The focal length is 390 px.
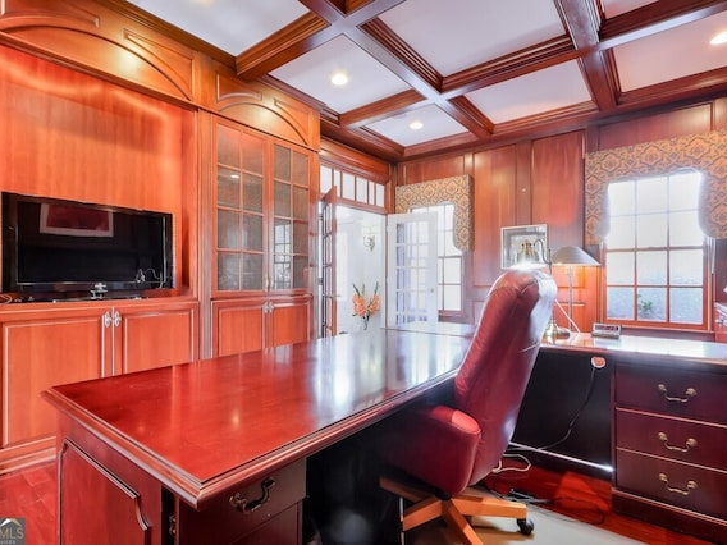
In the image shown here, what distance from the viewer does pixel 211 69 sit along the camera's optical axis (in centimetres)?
298

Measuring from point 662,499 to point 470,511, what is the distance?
908 millimetres

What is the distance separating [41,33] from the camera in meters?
2.18

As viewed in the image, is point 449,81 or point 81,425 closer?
point 81,425

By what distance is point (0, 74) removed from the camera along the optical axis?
7.23 ft

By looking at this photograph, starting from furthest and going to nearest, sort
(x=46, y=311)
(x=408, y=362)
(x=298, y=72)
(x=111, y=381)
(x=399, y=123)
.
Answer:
(x=399, y=123)
(x=298, y=72)
(x=46, y=311)
(x=408, y=362)
(x=111, y=381)

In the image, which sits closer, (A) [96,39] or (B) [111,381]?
(B) [111,381]

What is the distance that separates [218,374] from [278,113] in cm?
286

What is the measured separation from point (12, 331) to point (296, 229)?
87.6 inches

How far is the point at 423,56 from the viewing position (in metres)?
3.00

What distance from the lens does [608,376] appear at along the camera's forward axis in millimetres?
2172

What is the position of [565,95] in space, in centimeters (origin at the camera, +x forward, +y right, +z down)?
(367, 186, -164)

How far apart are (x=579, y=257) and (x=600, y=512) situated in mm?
1547

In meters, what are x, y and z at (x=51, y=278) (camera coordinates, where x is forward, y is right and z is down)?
(2.33, -1.90, 0.03)

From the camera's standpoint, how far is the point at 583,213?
4.13m

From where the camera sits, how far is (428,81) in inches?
126

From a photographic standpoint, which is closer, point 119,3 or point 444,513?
point 444,513

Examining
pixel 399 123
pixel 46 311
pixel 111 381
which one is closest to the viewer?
pixel 111 381

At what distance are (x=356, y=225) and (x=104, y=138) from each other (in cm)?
404

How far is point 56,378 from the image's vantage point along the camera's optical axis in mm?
2253

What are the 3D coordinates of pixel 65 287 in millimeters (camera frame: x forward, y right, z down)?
(2375, -1846, 91)

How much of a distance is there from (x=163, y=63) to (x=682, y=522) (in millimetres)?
3894

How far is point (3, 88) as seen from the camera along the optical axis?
2.22 metres
